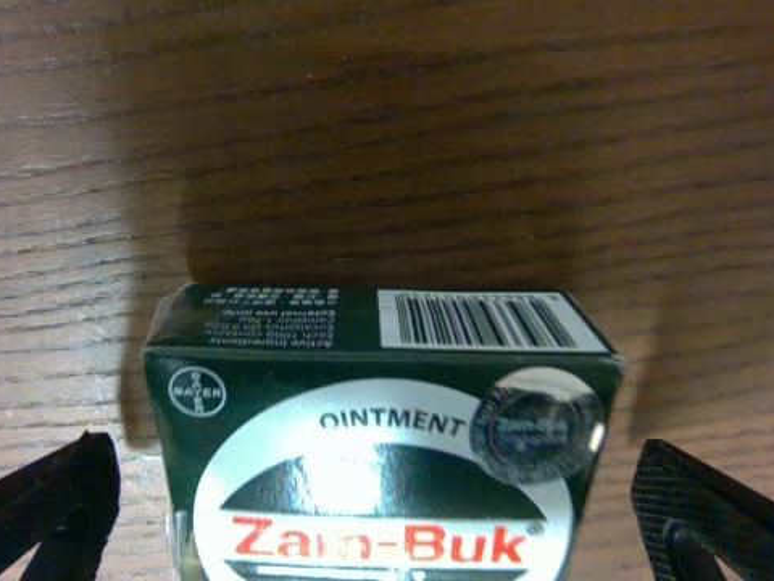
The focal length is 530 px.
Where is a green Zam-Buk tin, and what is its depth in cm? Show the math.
Location: (384, 417)
Endpoints: (160, 433), (605, 433)
Span in pixels = 605 - 160 = 445 px
True span: about 6.0 cm
Distance = focal length * true span / span in pixels = 530 * 6.0 / 445 = 7.1 cm
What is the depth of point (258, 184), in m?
0.08
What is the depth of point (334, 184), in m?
0.08
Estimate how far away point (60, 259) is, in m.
0.09
